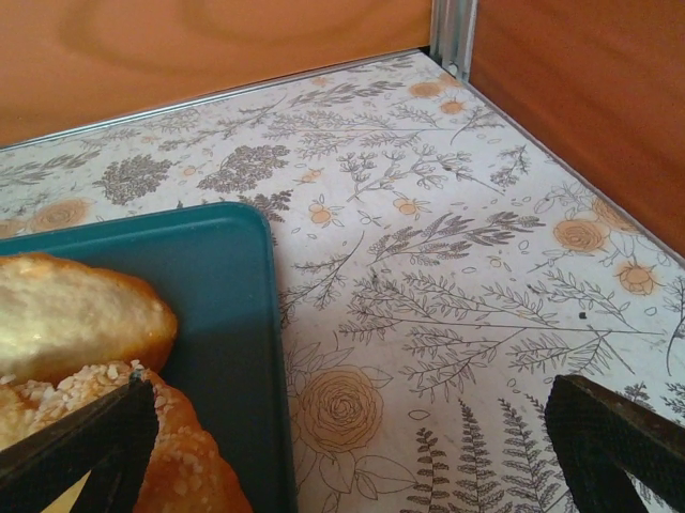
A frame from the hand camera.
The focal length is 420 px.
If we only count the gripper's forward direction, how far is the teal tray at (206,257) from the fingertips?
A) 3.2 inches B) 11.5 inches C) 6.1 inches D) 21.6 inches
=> C)
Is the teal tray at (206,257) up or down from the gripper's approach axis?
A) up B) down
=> B)
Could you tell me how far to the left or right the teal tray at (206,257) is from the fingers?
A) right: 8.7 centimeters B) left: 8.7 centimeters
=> B)
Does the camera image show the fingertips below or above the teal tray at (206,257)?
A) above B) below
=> B)
